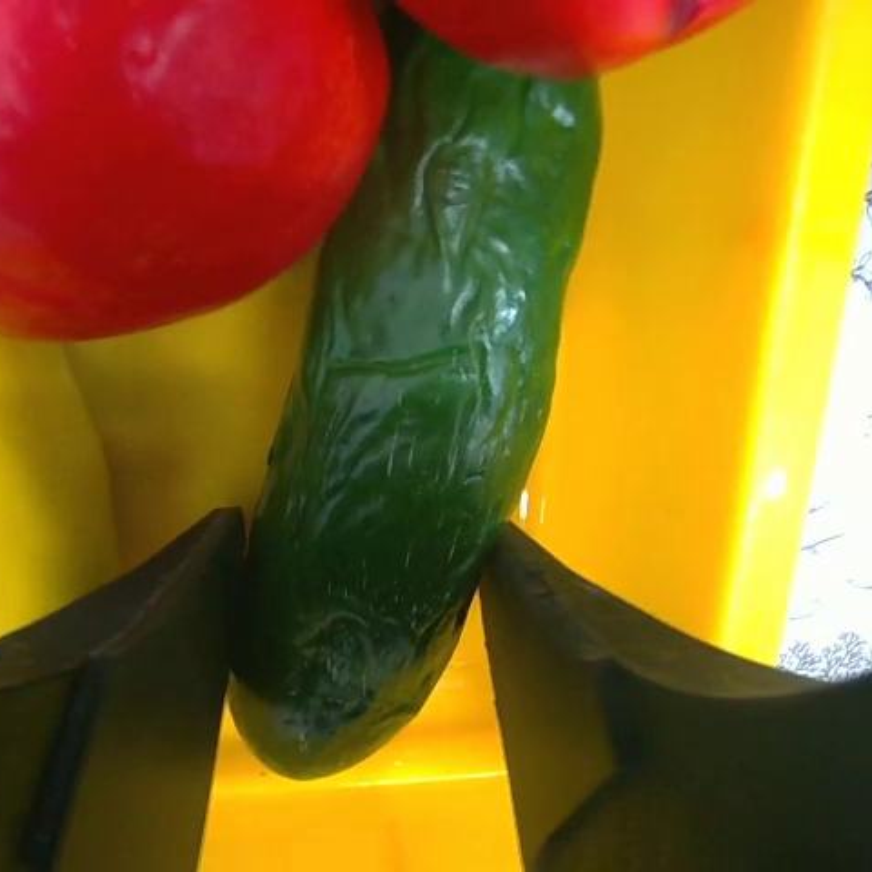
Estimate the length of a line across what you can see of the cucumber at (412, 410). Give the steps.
Real size ≈ 3.8 cm
Edges: (294, 380), (539, 443)
Size in pixels = √((539 − 294)² + (443 − 380)²) = 253 px
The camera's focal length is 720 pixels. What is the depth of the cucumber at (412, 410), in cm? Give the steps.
Distance from the camera = focal length × real size ÷ size in pixels = 720 × 3.8 ÷ 253 = 10.8 cm
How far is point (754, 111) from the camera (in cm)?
8.9
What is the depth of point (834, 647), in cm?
18.2
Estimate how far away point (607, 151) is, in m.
0.12
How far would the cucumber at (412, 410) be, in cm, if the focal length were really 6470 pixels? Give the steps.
Distance from the camera = focal length × real size ÷ size in pixels = 6470 × 3.8 ÷ 253 = 97.2 cm
